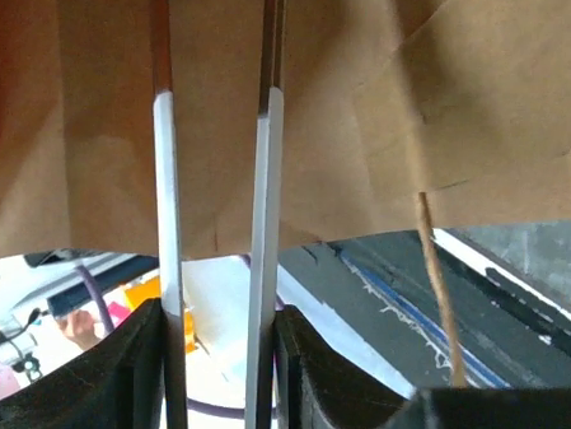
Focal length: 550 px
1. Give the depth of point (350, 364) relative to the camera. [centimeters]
9.5
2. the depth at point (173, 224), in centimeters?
13.2
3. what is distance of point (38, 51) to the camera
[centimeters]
16.6
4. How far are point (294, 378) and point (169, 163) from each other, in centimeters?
6.4
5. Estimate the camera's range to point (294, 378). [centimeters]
9.3
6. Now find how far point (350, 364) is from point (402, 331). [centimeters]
20.9
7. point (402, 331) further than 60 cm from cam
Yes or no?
no
